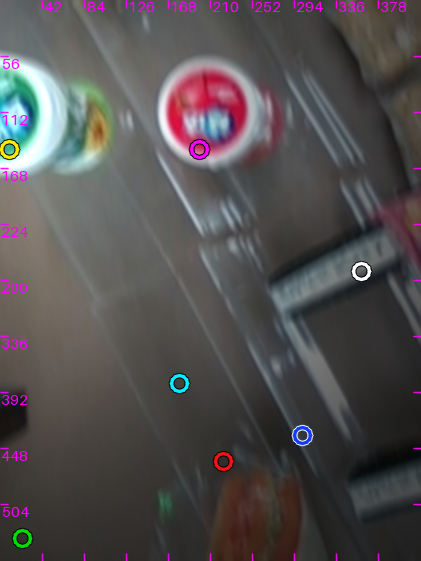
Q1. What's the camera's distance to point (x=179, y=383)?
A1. 63.9 cm

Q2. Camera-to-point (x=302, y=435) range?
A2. 59.3 cm

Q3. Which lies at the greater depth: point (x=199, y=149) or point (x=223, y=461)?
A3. point (x=223, y=461)

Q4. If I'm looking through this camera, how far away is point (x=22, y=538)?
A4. 68.8 cm

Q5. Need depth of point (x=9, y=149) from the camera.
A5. 40.5 cm

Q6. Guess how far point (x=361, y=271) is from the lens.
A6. 45.5 cm

